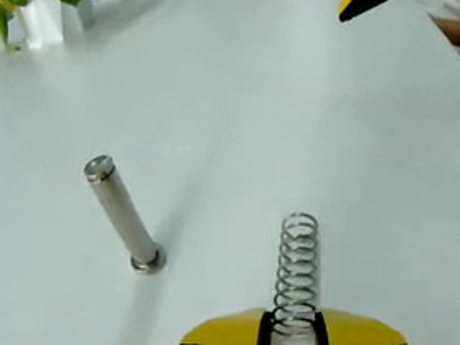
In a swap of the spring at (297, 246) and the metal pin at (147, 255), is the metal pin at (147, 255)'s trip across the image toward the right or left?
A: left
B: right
B
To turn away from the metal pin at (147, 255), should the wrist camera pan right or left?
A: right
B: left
A
